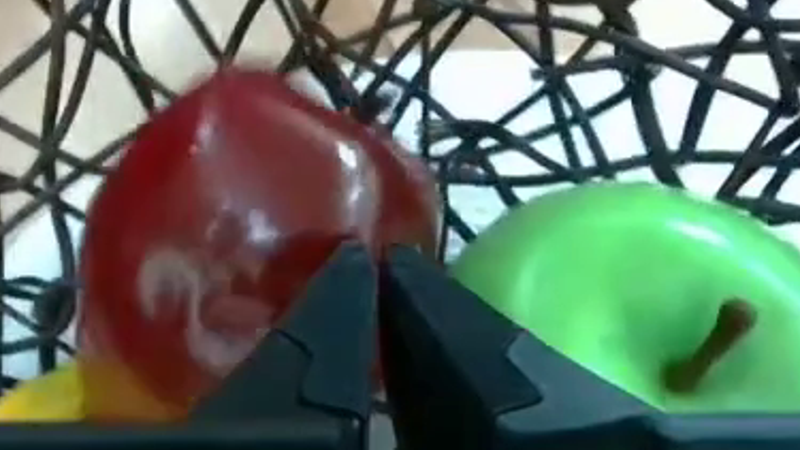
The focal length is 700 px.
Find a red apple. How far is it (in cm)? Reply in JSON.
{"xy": [229, 263], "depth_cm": 12.3}
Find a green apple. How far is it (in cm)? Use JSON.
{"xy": [645, 295], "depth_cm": 11.6}
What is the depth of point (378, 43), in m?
0.258
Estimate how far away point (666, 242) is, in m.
0.120
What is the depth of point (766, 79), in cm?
22.2
